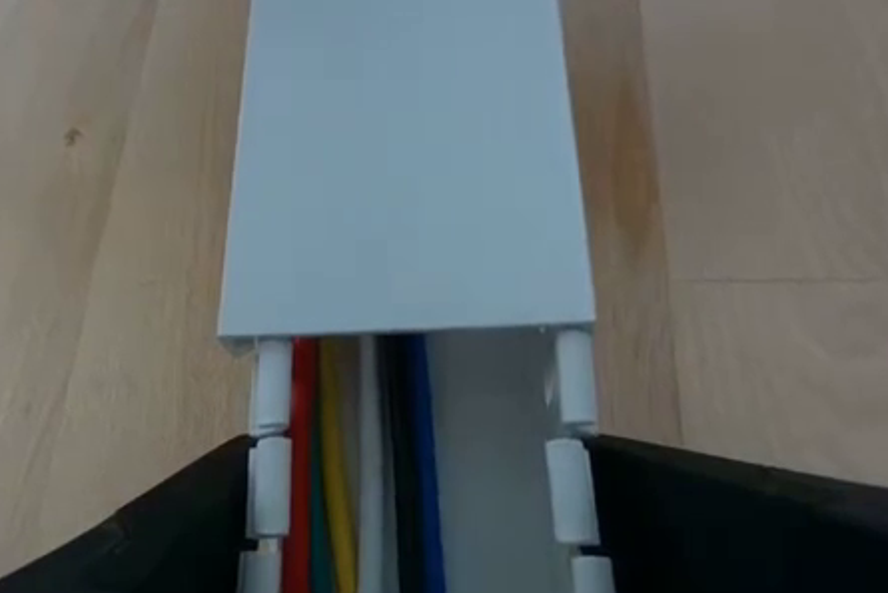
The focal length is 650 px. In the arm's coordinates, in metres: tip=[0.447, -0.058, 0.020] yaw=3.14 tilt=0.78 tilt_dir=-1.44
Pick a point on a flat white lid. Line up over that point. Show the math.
Flat white lid: at (404, 164)
Where the gripper would land: (420, 465)
Error right in the image ≈ 0.001 m
Error up in the image ≈ 0.038 m
Image right, in the arm's axes = (cos(yaw), sin(yaw)) = (cos(3.14), sin(3.14)) = (-1.000, 0.002)
Image up, in the arm's axes = (-sin(yaw), cos(yaw)) = (-0.002, -1.000)
Move = error right · image right + error up · image up = 0.001 · (-1.000, 0.002) + 0.038 · (-0.002, -1.000) = (-0.001, -0.038) m
Target = tip + move = (0.447, -0.058) + (-0.001, -0.038) = (0.446, -0.096) m
Length of the move = √((-0.001)² + (-0.038)²) = 0.038 m
Lined up already (within 0.02 m)? 0.038 ≥ 0.02, so no
